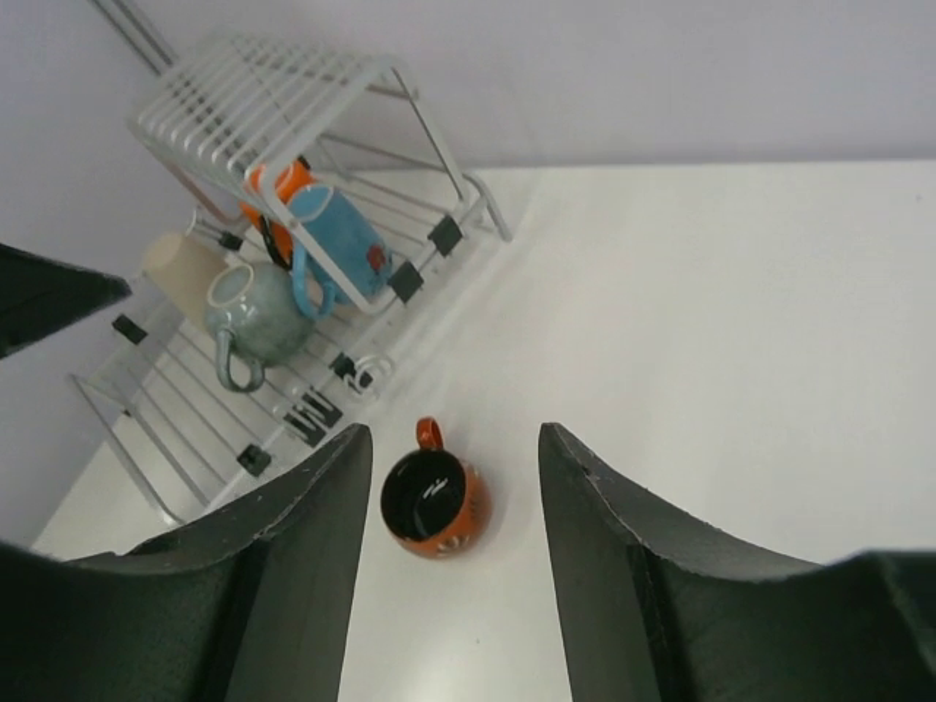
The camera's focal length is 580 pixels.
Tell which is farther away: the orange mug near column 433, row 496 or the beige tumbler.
beige tumbler

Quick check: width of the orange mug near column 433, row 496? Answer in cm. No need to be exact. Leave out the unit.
8

